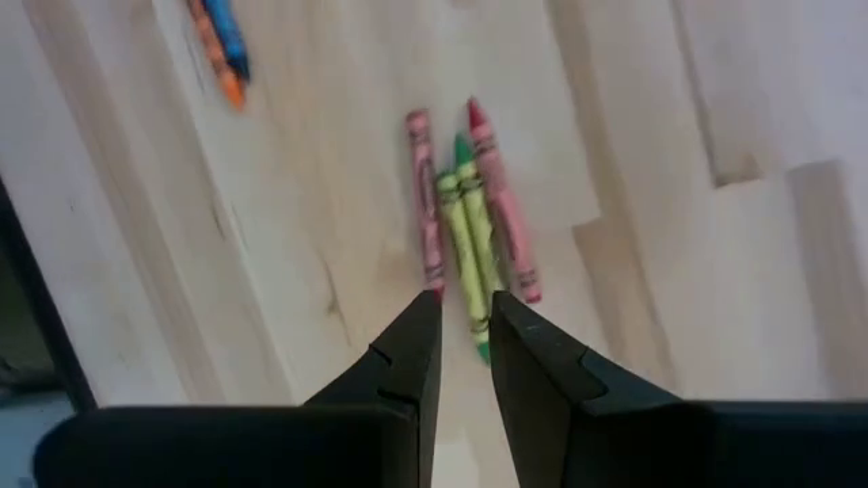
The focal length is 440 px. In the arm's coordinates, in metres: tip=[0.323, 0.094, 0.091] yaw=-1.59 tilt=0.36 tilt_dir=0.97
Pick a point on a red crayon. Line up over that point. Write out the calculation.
Red crayon: at (498, 194)
Where the gripper would land: (517, 251)
Error right in the image: about -0.008 m
Error up in the image: about 0.025 m
Image right, in the arm's axes = (cos(yaw), sin(yaw)) = (cos(-1.59), sin(-1.59)) = (-0.019, -1.000)
Image up, in the arm's axes = (-sin(yaw), cos(yaw)) = (1.000, -0.019)
Move = error right * image right + error up * image up = -0.008 * (-0.019, -1.000) + 0.025 * (1.000, -0.019) = (0.025, 0.008) m
Target = tip + move = (0.323, 0.094) + (0.025, 0.008) = (0.348, 0.102) m
Distance to move = sqrt(0.025^2 + 0.008^2) = 0.026 m
Lined up to begin with (within 0.02 m)? 0.026 >= 0.02, so no
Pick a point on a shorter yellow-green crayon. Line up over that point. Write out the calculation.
Shorter yellow-green crayon: at (448, 182)
Where the gripper would land: (517, 251)
Error right in the image: about -0.031 m
Error up in the image: about 0.030 m
Image right, in the arm's axes = (cos(yaw), sin(yaw)) = (cos(-1.59), sin(-1.59)) = (-0.019, -1.000)
Image up, in the arm's axes = (-sin(yaw), cos(yaw)) = (1.000, -0.019)
Move = error right * image right + error up * image up = -0.031 * (-0.019, -1.000) + 0.030 * (1.000, -0.019) = (0.031, 0.030) m
Target = tip + move = (0.323, 0.094) + (0.031, 0.030) = (0.354, 0.124) m
Distance to move = sqrt(0.031^2 + 0.030^2) = 0.043 m
Lined up to begin with (within 0.02 m)? 0.043 >= 0.02, so no
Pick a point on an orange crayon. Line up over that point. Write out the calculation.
Orange crayon: at (231, 83)
Where the gripper would land: (517, 251)
Error right in the image: about -0.134 m
Error up in the image: about 0.076 m
Image right, in the arm's axes = (cos(yaw), sin(yaw)) = (cos(-1.59), sin(-1.59)) = (-0.019, -1.000)
Image up, in the arm's axes = (-sin(yaw), cos(yaw)) = (1.000, -0.019)
Move = error right * image right + error up * image up = -0.134 * (-0.019, -1.000) + 0.076 * (1.000, -0.019) = (0.079, 0.133) m
Target = tip + move = (0.323, 0.094) + (0.079, 0.133) = (0.402, 0.227) m
Distance to move = sqrt(0.079^2 + 0.133^2) = 0.155 m
Lined up to begin with (within 0.02 m)? 0.155 >= 0.02, so no
